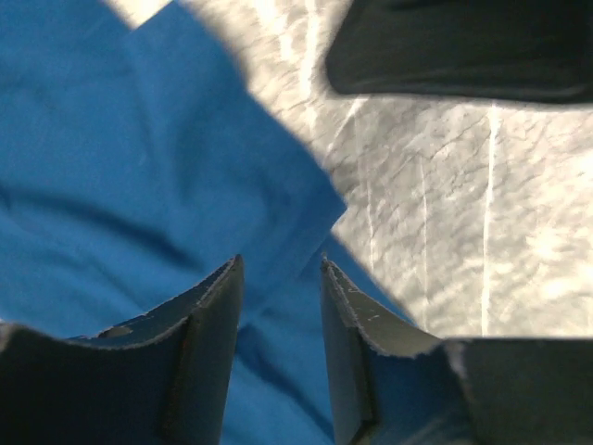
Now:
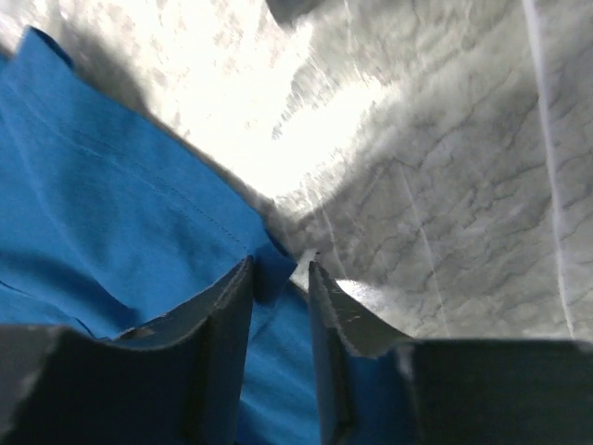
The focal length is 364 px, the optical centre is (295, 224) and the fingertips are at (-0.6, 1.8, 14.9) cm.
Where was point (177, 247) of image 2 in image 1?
[258, 192]
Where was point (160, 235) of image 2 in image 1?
[243, 182]
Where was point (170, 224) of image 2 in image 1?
[254, 175]
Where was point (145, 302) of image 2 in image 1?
[208, 242]
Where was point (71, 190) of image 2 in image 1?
[186, 134]
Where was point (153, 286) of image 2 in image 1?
[225, 225]
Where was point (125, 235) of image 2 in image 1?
[210, 181]
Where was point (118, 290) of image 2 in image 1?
[188, 229]
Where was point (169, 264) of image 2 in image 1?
[242, 208]
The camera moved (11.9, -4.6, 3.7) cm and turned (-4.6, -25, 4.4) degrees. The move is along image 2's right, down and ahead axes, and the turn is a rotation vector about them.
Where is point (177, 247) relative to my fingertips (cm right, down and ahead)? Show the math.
Match in image 1: (258, 192)
Lens distortion: small
Corrected for the turn = (258, 192) rotated by (4.6, 25, -4.4) degrees = (418, 156)
Disparity in x = 418 - 177 = 241 px
Pixels from centre = 418 - 295 = 123 px
Depth = (focal length * move right - pixels from centre * move ahead) / disparity = (364 * 11.9 - 123 * 3.7) / 241 = (4331.6 - 455.1) / 241 = 3876.5 / 241 = 16.1 cm
Right of the camera = (x - centre x) * depth / focal length = (177 - 295) * 16.1 / 364 = -5.2 cm
Down from the camera = (y - centre y) * depth / focal length = (247 - 224) * 16.1 / 364 = 1.0 cm
Offset = (right, down, depth) - fingertips = (-5.2, 1.0, 16.1) - (-0.6, 1.8, 14.9) = (-4.6, -0.8, 1.2) cm
Between the fingers? maybe
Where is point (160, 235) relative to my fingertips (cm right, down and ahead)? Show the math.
Match in image 1: (243, 182)
Lens distortion: small
Corrected for the turn = (243, 182) rotated by (4.6, 25, -4.4) degrees = (401, 148)
Disparity in x = 401 - 160 = 241 px
Pixels from centre = 401 - 295 = 106 px
Depth = (focal length * move right - pixels from centre * move ahead) / disparity = (364 * 11.9 - 106 * 3.7) / 241 = (4331.6 - 392.2) / 241 = 3939.4 / 241 = 16.3 cm
Right of the camera = (x - centre x) * depth / focal length = (160 - 295) * 16.3 / 364 = -6.0 cm
Down from the camera = (y - centre y) * depth / focal length = (235 - 224) * 16.3 / 364 = 0.5 cm
Offset = (right, down, depth) - fingertips = (-6.0, 0.5, 16.3) - (-0.6, 1.8, 14.9) = (-5.4, -1.3, 1.4) cm
Between the fingers? no
